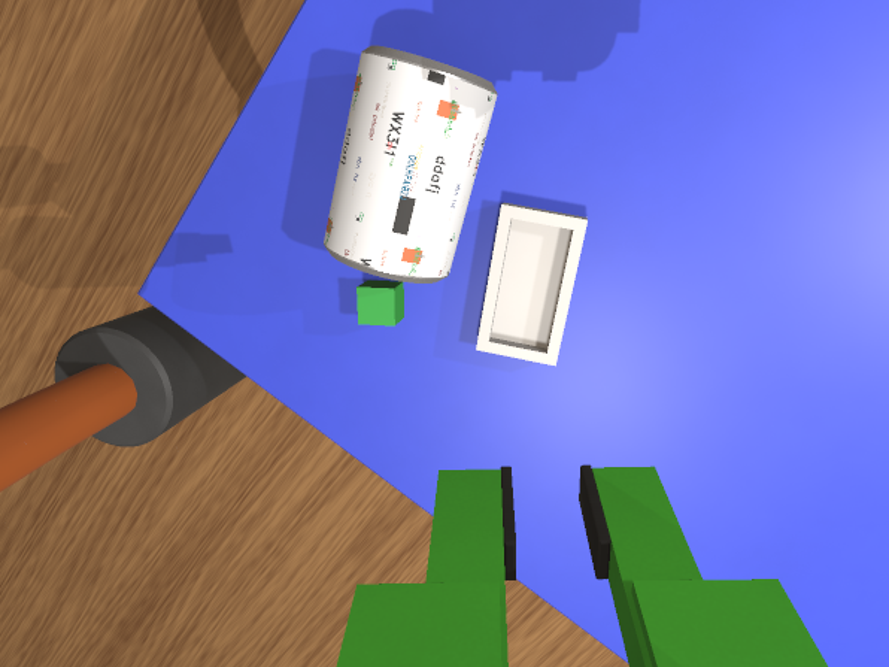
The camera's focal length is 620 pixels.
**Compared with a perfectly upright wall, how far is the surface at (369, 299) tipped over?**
90 deg

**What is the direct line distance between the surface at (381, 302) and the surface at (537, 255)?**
10.1 cm

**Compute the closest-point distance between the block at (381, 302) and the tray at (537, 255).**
5.2 cm

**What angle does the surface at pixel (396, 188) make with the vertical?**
83 deg

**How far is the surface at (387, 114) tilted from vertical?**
77 deg

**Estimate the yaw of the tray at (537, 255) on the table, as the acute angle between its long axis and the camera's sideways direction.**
81 deg

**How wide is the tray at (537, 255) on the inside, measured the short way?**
3.7 cm

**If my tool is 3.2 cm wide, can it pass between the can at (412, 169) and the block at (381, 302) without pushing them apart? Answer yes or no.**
no

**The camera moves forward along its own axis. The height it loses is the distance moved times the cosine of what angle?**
19 deg

